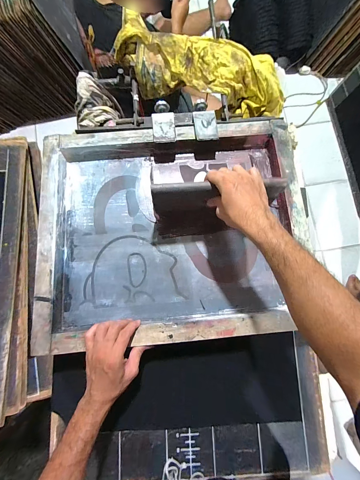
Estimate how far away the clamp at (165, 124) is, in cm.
51.9
